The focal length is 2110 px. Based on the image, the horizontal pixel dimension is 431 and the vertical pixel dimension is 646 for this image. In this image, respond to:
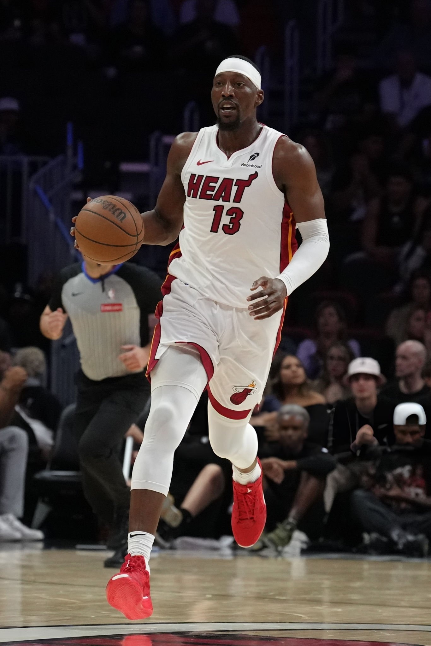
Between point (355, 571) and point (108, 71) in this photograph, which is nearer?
point (355, 571)

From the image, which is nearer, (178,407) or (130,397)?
(178,407)

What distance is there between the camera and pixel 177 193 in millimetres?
9727

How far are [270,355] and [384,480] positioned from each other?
6739mm

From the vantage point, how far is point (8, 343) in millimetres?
19672

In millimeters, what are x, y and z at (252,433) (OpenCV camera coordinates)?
(182, 541, 10359)

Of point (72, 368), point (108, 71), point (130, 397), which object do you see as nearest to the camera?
point (130, 397)

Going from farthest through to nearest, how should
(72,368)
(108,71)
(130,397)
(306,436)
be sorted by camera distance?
1. (108,71)
2. (72,368)
3. (306,436)
4. (130,397)

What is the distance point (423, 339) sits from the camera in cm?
1941

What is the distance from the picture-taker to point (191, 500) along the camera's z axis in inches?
651

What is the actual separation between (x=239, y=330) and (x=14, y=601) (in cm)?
163

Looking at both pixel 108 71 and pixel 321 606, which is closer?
pixel 321 606

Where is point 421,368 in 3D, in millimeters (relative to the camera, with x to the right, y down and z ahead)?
(1612, 354, 16531)

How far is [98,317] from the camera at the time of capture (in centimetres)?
1335

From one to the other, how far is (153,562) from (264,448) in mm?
3197

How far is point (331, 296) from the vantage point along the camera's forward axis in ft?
72.1

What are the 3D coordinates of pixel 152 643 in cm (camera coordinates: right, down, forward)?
(-21, 107, 701)

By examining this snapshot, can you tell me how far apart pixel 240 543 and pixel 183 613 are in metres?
2.10

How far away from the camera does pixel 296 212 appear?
29.9 feet

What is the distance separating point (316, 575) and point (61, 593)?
9.08 ft

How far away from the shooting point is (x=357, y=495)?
15852 millimetres

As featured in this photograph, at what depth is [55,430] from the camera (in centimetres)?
1903

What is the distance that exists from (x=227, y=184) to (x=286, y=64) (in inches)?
717
